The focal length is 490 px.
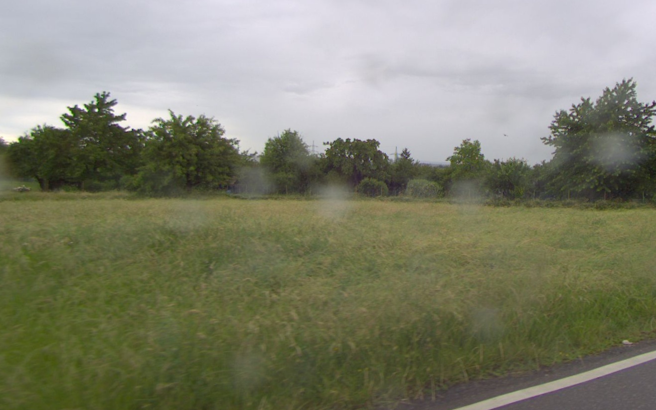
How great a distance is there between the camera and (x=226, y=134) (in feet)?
134

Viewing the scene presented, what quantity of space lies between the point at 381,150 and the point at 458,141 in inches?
378

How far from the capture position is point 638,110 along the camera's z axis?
31.8 meters

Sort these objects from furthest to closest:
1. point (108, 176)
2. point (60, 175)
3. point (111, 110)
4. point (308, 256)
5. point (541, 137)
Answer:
point (60, 175)
point (111, 110)
point (108, 176)
point (541, 137)
point (308, 256)

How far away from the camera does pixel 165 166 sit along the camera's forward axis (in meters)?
38.2

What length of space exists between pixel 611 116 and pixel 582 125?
189 cm

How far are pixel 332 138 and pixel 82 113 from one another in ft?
79.0

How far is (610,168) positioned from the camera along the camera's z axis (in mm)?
31741

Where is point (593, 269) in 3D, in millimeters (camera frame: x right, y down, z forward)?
(3436, 815, 6062)

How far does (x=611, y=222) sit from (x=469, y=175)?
41.2m

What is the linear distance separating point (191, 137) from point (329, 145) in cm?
1915

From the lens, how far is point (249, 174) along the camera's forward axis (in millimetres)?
54292

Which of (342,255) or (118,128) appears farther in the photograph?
(118,128)

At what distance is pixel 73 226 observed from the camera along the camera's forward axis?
1001 centimetres

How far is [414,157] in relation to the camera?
58943 mm

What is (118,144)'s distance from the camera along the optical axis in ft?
148

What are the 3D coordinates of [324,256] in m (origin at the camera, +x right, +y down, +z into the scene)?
(-0.03, 0.71, 7.15)

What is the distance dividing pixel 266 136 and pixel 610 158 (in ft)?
133

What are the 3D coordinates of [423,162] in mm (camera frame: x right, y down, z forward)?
(11212, -4737, 56287)

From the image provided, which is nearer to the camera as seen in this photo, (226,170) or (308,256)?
(308,256)

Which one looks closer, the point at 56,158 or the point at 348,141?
the point at 56,158

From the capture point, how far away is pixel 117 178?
45.9m

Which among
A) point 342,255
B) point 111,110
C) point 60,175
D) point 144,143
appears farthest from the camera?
point 60,175
